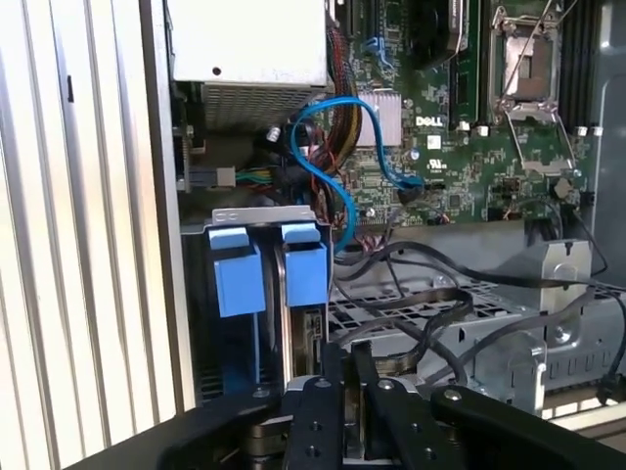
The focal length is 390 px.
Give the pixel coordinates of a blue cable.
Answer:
(337, 185)

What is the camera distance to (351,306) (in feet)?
1.043

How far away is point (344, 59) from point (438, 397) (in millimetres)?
209

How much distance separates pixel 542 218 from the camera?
397 mm

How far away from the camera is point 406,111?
1.088 ft

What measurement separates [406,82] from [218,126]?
0.550 ft

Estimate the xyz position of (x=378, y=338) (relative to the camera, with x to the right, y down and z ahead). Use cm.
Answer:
(4.5, 6.7, 26.3)

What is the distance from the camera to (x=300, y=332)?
19.0 cm

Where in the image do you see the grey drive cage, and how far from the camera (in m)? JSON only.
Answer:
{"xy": [580, 341], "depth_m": 0.316}

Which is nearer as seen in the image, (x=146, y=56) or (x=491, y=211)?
(x=146, y=56)

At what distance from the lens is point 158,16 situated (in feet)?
0.455

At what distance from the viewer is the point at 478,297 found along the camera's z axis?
336mm

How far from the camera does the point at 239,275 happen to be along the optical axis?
0.173 meters

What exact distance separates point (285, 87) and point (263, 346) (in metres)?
0.133

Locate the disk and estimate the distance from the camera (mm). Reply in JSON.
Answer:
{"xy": [310, 337], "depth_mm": 192}

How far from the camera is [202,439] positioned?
8.6cm

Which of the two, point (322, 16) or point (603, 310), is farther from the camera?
point (603, 310)

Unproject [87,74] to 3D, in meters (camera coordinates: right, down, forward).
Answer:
(-0.164, -0.120, 0.279)

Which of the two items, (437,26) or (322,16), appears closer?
(322,16)

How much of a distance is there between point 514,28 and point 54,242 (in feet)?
1.398

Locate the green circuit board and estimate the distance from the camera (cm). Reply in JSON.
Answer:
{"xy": [469, 146], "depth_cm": 35.4}
